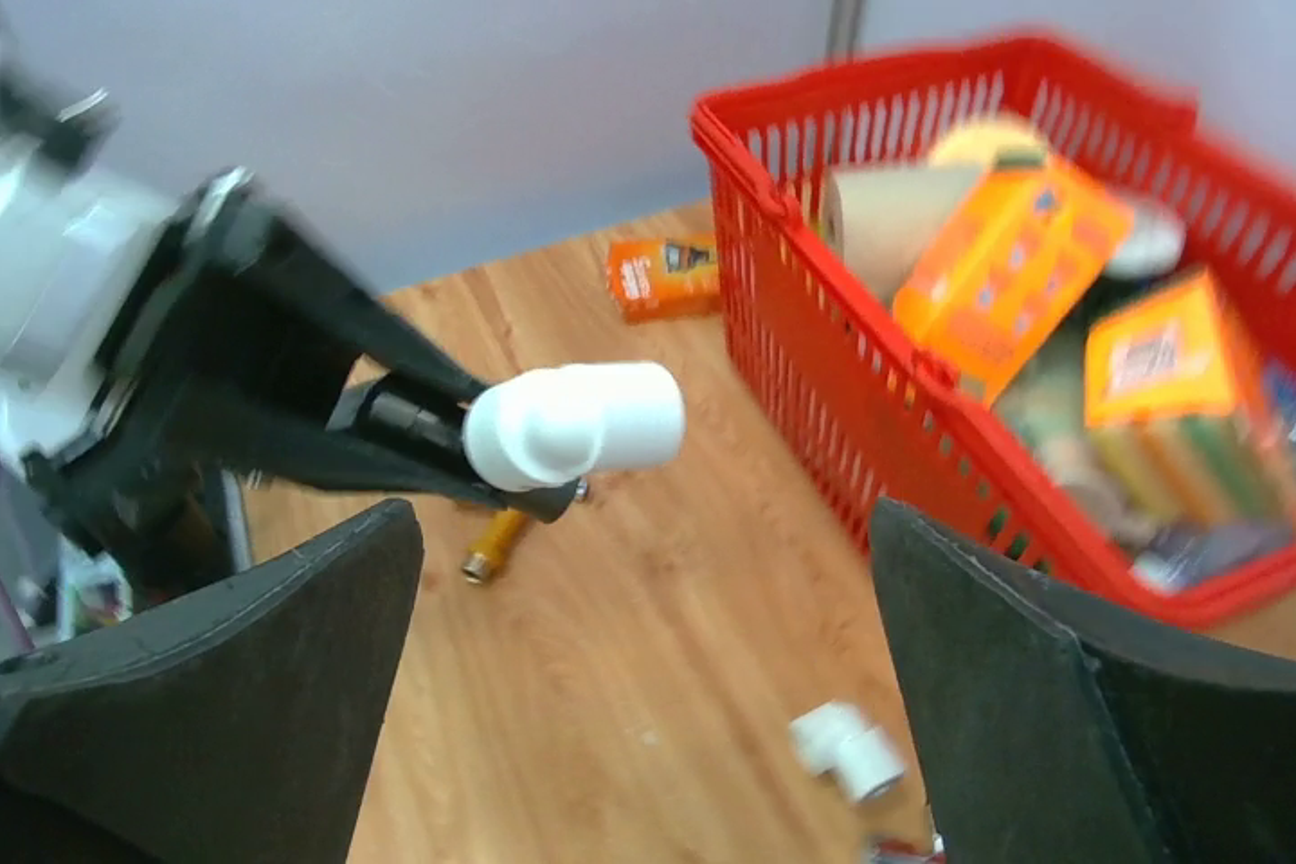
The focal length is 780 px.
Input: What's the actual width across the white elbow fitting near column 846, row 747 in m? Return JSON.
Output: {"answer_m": 0.036}
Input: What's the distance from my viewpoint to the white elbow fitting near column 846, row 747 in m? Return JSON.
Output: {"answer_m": 0.454}
